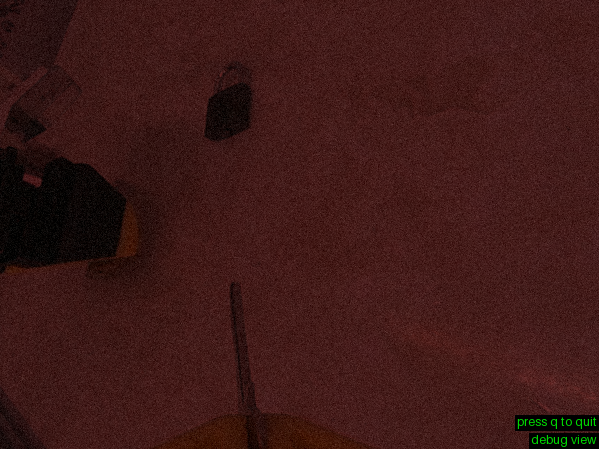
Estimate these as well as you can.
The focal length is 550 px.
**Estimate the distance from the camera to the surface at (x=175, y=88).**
41.0cm

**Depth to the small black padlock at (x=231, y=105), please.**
33.8cm

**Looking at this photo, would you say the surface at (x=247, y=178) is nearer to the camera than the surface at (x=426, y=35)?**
No

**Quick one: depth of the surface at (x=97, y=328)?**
37.8cm

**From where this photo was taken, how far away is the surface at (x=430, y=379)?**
21.5cm

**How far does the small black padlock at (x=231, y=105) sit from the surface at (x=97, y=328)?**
18.3cm

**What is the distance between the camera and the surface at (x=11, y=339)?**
46.3cm

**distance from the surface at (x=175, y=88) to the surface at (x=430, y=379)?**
29.1cm

